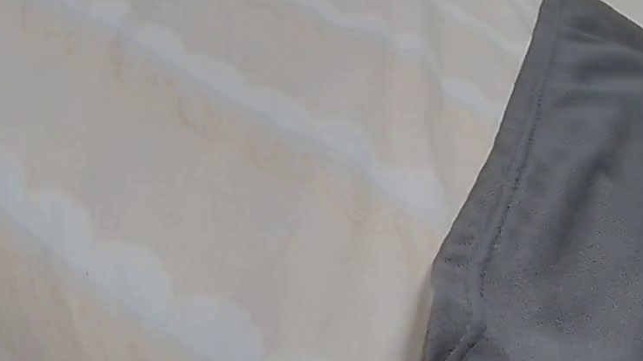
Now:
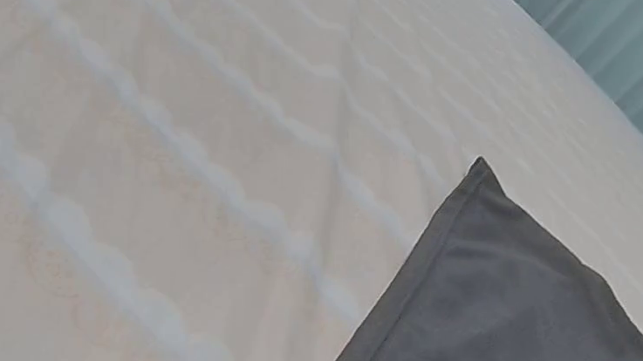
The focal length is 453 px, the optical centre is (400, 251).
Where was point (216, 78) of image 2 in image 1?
out of view
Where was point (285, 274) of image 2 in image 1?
[404, 69]
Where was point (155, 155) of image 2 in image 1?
out of view
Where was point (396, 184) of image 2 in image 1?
[486, 6]
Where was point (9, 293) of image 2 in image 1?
[102, 106]
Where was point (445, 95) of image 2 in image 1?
out of view
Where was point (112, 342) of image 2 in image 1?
[230, 134]
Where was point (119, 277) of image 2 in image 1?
[226, 79]
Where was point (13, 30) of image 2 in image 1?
out of view
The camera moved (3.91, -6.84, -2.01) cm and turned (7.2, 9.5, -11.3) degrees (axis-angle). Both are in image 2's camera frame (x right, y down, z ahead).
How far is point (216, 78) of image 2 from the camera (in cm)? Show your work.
In image 1: out of view, so can't triangulate
Depth ≈ 26.8 cm
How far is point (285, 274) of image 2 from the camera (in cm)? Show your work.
In image 1: (404, 69)
Lens distortion: too large to triangulate
Depth ≈ 22.0 cm
